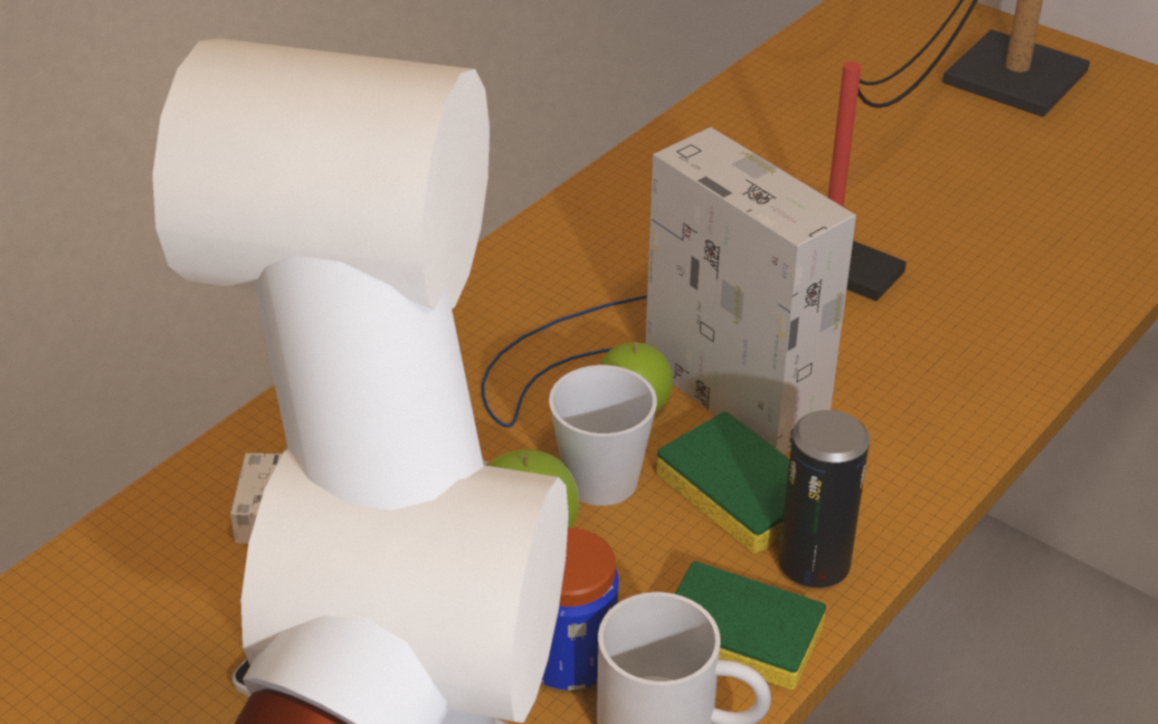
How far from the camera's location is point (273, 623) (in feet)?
2.272

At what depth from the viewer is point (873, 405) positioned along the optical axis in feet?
4.712

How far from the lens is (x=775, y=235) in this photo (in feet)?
4.152

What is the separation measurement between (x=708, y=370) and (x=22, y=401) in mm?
1428

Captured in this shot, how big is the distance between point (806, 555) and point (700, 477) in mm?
115

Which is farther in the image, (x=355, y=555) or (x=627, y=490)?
(x=627, y=490)

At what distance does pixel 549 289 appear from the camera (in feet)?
5.095

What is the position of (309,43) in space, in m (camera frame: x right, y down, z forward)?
(-0.503, -0.595, 3.291)

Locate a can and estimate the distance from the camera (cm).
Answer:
(822,498), 121.8 cm

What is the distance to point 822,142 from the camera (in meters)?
1.736

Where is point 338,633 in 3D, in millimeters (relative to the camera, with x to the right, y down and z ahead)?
(-93, 105, 680)

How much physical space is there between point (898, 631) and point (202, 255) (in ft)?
5.351

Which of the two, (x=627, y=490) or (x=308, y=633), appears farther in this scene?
(x=627, y=490)

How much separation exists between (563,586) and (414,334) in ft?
1.569

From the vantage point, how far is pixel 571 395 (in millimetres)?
1345

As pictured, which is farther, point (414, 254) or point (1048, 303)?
point (1048, 303)

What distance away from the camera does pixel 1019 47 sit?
70.71 inches

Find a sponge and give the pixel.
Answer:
[730,478]

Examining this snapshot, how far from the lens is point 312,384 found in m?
0.695
